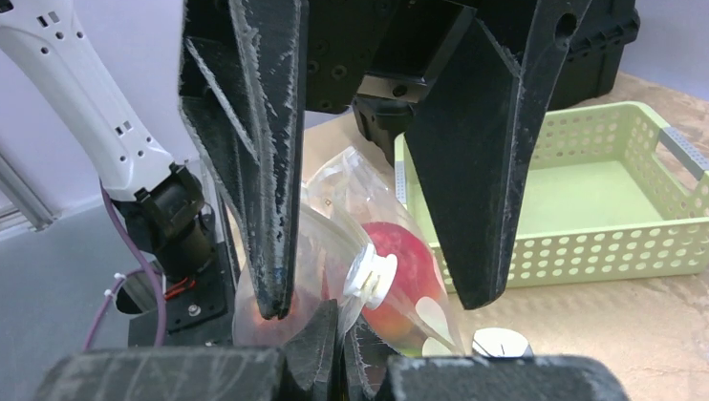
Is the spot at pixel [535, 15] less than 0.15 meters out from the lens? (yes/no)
Yes
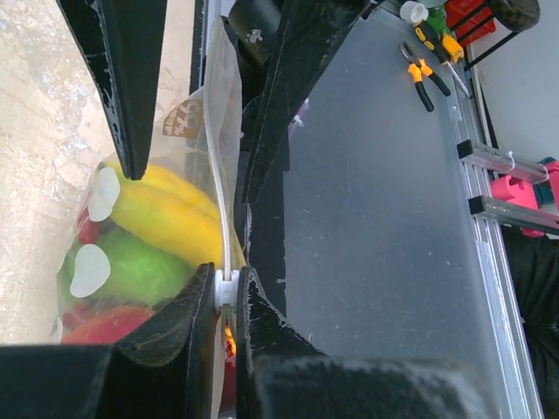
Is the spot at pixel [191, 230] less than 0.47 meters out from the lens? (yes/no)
Yes
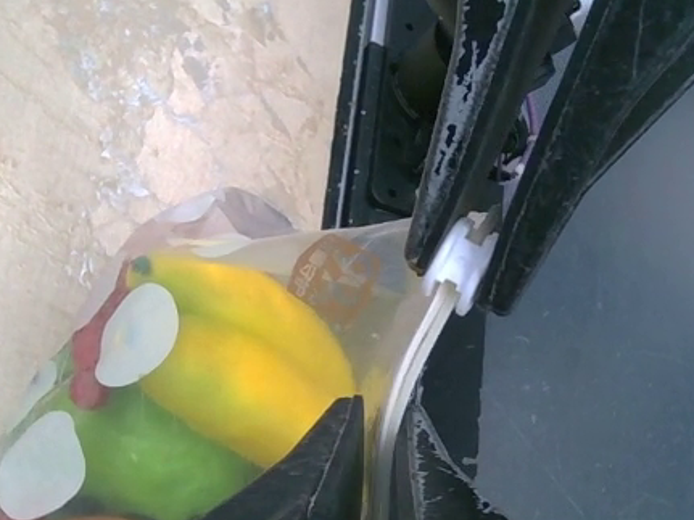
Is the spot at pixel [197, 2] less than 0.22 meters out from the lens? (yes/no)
No
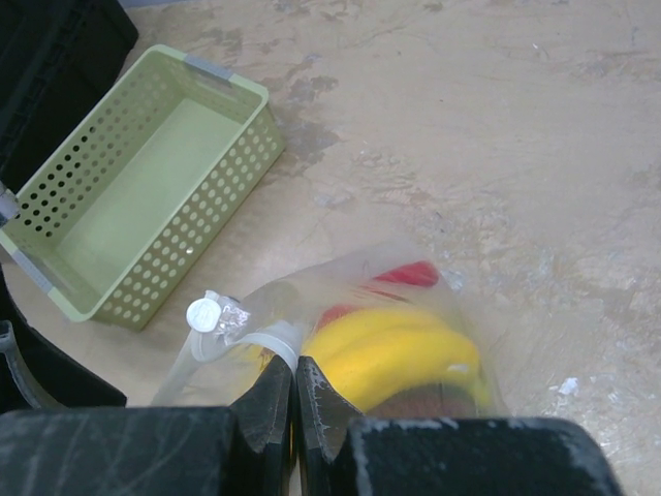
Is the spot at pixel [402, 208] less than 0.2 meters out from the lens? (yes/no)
No
